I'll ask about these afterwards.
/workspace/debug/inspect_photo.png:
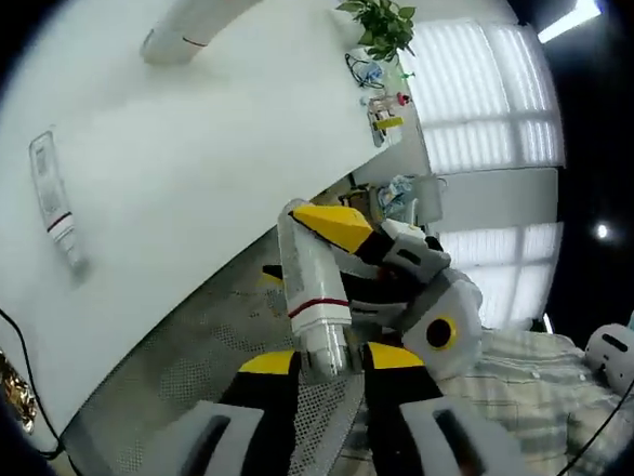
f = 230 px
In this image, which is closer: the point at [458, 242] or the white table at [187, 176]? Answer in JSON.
{"value": "white table at [187, 176]"}

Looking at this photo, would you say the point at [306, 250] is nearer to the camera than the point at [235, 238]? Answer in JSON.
{"value": true}

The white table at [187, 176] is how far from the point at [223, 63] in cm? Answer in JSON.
{"value_cm": 19.8}

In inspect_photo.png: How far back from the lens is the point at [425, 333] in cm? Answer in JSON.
{"value_cm": 16.1}

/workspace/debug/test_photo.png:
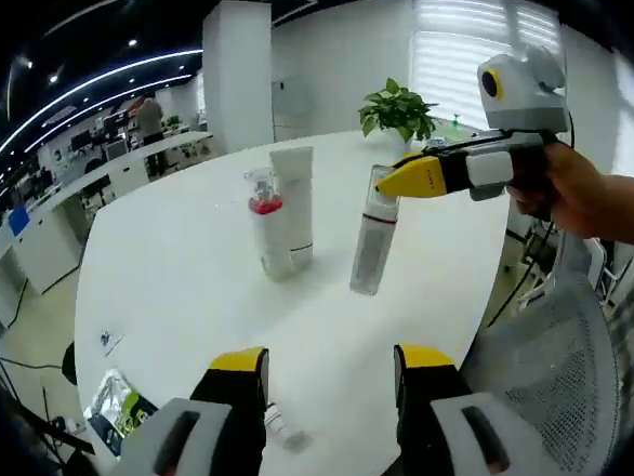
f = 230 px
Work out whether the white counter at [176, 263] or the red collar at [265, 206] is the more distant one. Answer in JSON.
{"value": "white counter"}

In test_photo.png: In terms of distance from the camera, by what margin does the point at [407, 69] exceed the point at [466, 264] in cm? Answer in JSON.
{"value_cm": 147.3}

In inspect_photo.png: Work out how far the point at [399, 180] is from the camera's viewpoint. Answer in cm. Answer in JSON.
{"value_cm": 157.6}

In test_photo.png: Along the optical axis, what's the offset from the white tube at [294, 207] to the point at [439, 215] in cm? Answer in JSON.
{"value_cm": 18.7}

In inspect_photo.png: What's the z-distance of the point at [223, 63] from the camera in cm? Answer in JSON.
{"value_cm": 24.9}

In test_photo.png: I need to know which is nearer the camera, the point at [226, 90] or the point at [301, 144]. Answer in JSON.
{"value": "point at [301, 144]"}

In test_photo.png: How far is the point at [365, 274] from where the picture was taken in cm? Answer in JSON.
{"value_cm": 19.7}

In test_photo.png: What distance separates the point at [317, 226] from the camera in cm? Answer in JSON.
{"value_cm": 46.3}

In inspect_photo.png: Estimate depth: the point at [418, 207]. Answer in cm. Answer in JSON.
{"value_cm": 182.9}

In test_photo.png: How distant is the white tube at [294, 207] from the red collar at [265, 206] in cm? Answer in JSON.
{"value_cm": 5.3}

